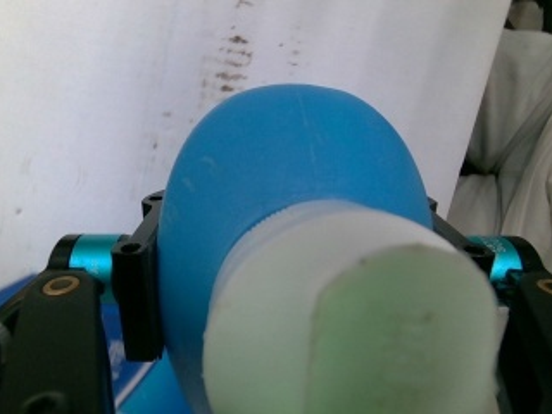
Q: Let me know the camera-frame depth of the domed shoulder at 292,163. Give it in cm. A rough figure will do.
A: Its depth is about 8 cm.
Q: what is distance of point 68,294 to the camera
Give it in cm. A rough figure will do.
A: Its depth is about 7 cm.
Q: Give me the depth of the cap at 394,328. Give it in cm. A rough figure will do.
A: 5 cm, roughly.
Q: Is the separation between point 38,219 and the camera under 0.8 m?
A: Yes
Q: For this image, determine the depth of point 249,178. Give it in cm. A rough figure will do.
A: Roughly 8 cm from the viewpoint.
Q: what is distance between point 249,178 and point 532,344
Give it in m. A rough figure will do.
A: About 0.06 m, straight-line.
